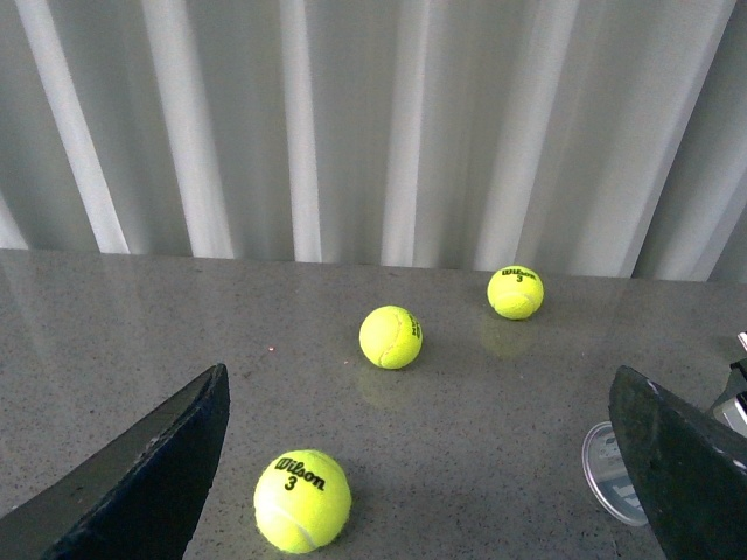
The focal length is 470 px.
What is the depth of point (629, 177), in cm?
63.3
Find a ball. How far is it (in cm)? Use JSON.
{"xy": [301, 501], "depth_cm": 30.7}
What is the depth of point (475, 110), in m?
0.60
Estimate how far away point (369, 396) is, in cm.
47.2
